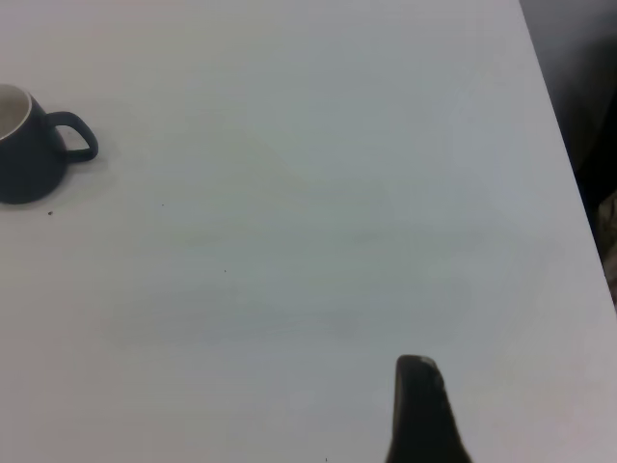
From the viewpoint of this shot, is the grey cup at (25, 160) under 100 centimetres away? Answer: Yes
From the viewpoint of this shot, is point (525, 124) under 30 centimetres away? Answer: No
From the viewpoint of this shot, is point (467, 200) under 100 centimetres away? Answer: Yes
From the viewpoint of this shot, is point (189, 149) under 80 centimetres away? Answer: Yes
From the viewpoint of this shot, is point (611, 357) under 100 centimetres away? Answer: Yes
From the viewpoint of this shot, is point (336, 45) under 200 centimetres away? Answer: Yes
